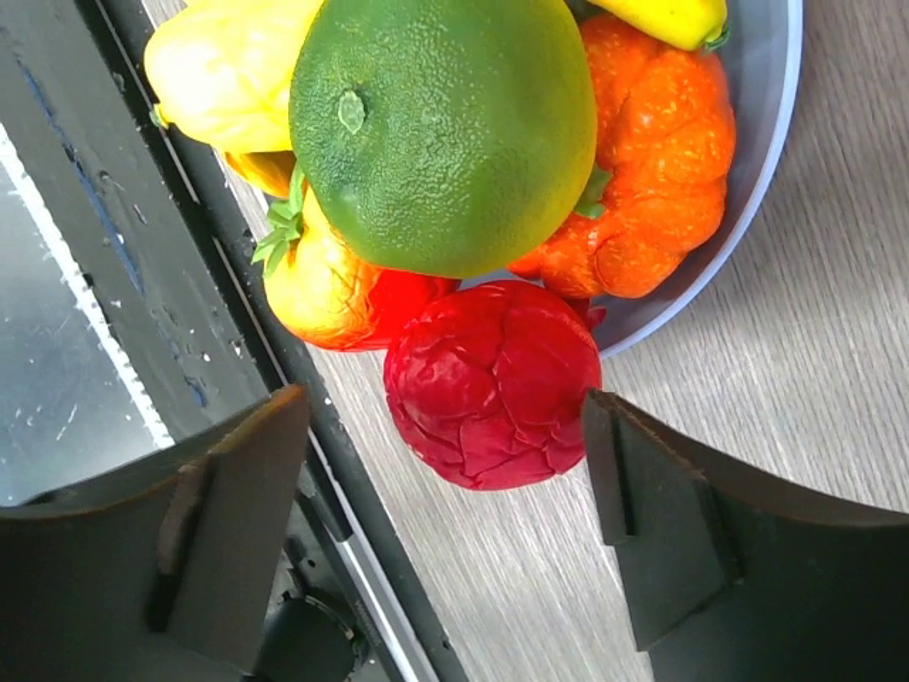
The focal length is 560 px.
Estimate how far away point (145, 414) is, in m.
0.379
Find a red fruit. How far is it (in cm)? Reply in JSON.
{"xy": [493, 384], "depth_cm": 14.5}
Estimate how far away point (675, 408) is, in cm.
21.9
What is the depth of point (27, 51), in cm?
30.3
